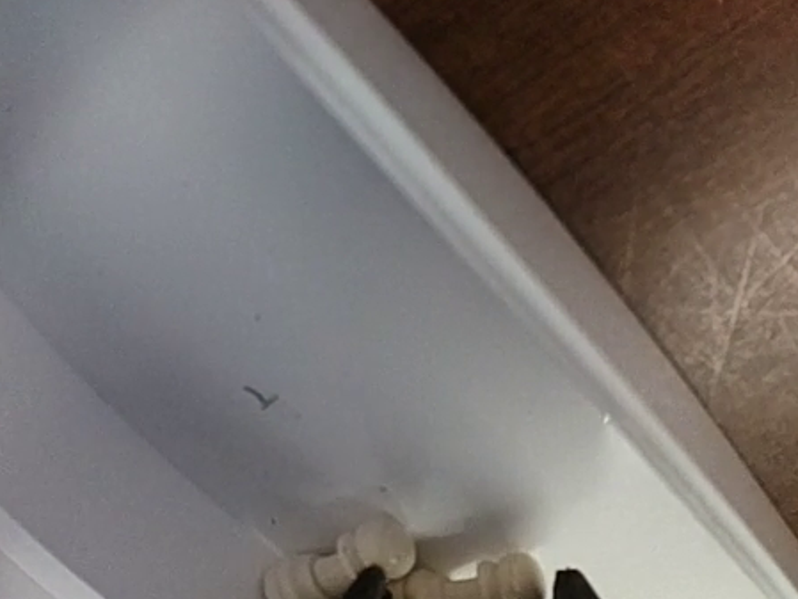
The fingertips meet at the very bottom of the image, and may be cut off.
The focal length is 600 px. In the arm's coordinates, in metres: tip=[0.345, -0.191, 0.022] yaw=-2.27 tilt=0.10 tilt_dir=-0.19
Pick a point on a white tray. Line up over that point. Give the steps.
White tray: pixel (178, 183)
Where the gripper would land: (472, 587)
Gap right in the image ≈ -0.043 m
Gap up in the image ≈ 0.068 m
Image right, in the arm's axes = (cos(yaw), sin(yaw)) = (cos(-2.27), sin(-2.27)) = (-0.644, -0.765)
Image up, in the arm's axes = (-sin(yaw), cos(yaw)) = (0.765, -0.644)
Move = gap right × image right + gap up × image up = -0.043 × (-0.644, -0.765) + 0.068 × (0.765, -0.644) = (0.080, -0.011) m
Target = tip + move = (0.345, -0.191) + (0.080, -0.011) = (0.425, -0.202) m
Length of the move = √(0.080² + (-0.011)²) = 0.081 m
Lined up already (within 0.02 m)? 0.081 ≥ 0.02, so no
